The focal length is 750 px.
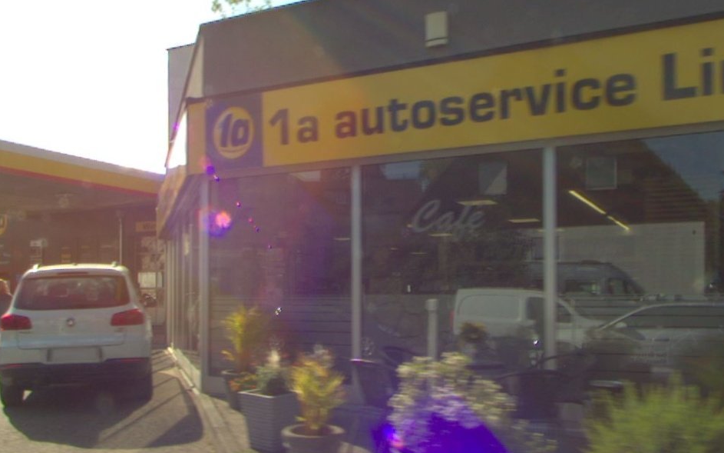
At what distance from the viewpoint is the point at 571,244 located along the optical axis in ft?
64.8

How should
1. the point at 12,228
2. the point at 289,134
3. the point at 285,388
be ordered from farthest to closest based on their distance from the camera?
the point at 12,228
the point at 289,134
the point at 285,388

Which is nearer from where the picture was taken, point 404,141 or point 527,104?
point 527,104

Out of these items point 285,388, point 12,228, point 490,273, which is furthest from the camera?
point 12,228

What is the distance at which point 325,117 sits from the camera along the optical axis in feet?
25.6

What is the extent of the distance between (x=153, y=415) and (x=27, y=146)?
52.8ft

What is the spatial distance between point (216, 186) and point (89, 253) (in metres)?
21.9

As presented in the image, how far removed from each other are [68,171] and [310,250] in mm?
7927

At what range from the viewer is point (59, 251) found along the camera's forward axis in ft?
100

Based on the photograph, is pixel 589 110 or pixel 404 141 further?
pixel 404 141

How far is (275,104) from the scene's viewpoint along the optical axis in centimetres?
814

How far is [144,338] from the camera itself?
861 cm

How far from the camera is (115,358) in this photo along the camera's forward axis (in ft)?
27.4

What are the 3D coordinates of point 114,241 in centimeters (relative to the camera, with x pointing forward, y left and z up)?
(2910, 985, -56)

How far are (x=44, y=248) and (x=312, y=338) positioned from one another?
26.3 meters

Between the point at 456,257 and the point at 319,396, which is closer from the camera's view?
the point at 319,396

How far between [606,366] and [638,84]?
2.30 metres

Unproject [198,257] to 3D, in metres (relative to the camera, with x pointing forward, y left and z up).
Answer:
(10.20, 2.26, -0.41)

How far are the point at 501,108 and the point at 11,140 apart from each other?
59.7 feet

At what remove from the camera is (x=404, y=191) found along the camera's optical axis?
11922 millimetres

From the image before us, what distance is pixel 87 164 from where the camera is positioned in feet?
78.0

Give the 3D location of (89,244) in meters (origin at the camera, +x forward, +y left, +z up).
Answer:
(30.04, 11.19, -0.67)

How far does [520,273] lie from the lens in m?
20.3
